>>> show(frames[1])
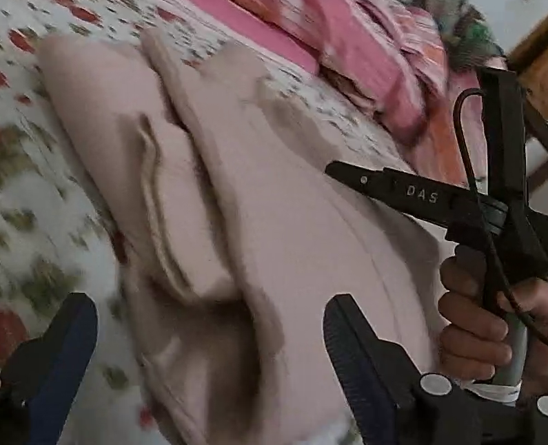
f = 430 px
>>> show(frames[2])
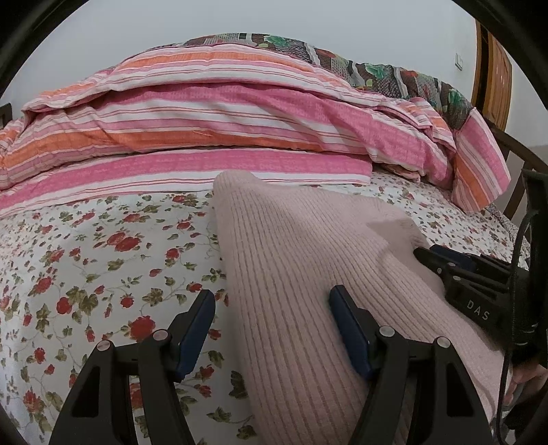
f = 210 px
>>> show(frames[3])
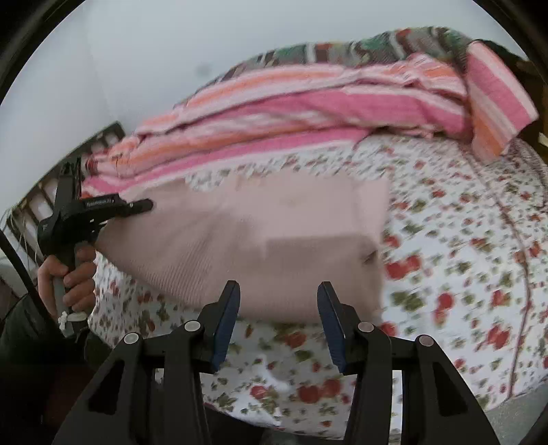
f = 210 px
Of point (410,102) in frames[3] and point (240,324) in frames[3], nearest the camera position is point (240,324) in frames[3].
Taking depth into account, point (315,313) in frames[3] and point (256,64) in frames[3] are 0.70 m apart.
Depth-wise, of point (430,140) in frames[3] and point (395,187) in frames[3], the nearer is point (395,187) in frames[3].
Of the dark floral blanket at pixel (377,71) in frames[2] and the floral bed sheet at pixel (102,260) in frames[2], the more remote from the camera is the dark floral blanket.
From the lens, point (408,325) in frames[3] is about 0.15 m away.
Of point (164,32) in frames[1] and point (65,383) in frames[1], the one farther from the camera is point (164,32) in frames[1].
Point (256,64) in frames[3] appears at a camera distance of 0.51 m.
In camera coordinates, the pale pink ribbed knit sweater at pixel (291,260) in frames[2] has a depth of 0.13 m.
